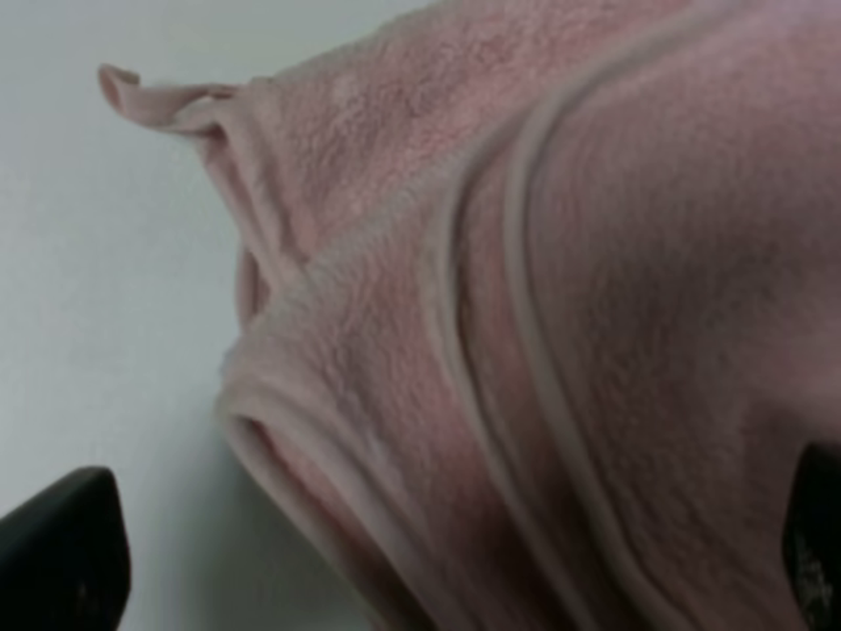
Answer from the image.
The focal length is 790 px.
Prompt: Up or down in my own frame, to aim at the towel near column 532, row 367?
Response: up

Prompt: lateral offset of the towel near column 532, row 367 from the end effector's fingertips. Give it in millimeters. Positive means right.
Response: +16

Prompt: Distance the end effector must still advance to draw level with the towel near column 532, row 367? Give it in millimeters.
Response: 30

